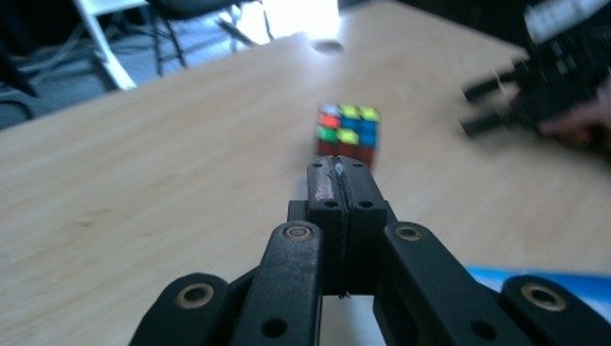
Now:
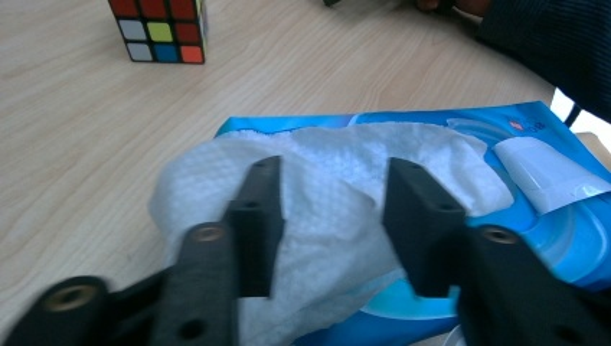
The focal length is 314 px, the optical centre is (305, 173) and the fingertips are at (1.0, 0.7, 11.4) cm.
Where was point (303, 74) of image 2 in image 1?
[451, 201]
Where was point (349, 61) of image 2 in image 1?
[493, 192]
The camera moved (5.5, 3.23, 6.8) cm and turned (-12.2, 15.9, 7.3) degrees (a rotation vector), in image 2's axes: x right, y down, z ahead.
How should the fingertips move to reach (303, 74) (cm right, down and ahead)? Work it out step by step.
Match in image 1: (451, 201)
Lens distortion: small
With the camera's turn undone = (451, 201) rotated by (12.2, -15.9, -7.3) degrees = (354, 122)
Disparity in x = 354 - 303 = 51 px
Pixels from centre = 354 - 305 = 49 px
Depth = (focal length · move right - pixels from centre · move ahead) / disparity = (314 · 5.5 - 49 · 6.8) / 51 = (1727 - 333.2) / 51 = 1393.8 / 51 = 27.3 cm
Right of the camera = (x - centre x) · depth / focal length = (303 - 305) · 27.3 / 314 = -0.2 cm
Down from the camera = (y - centre y) · depth / focal length = (74 - 173) · 27.3 / 314 = -8.6 cm
Offset = (right, down, depth) - fingertips = (-0.2, -8.6, 27.3) - (1.0, 0.7, 11.4) = (-1.2, -9.3, 15.9) cm
Would the fingertips close on that exact spot? no
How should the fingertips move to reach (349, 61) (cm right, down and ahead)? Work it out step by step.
Match in image 1: (493, 192)
Lens distortion: small
With the camera's turn undone = (493, 192) rotated by (12.2, -15.9, -7.3) degrees = (388, 110)
Disparity in y = 110 - 61 = 49 px
Pixels from centre = 110 - 173 = -63 px
Depth = (focal length · move down - pixels from centre · move ahead) / disparity = (314 · 3.23 - (-63) · 6.8) / 49 = (1014.22 - (-428.4)) / 49 = 1442.62 / 49 = 29.4 cm
Right of the camera = (x - centre x) · depth / focal length = (349 - 305) · 29.4 / 314 = 4.1 cm
Down from the camera = (y - centre y) · depth / focal length = (61 - 173) · 29.4 / 314 = -10.5 cm
Offset = (right, down, depth) - fingertips = (4.1, -10.5, 29.4) - (1.0, 0.7, 11.4) = (3.1, -11.2, 18.0) cm
Would the fingertips close on that exact spot? no
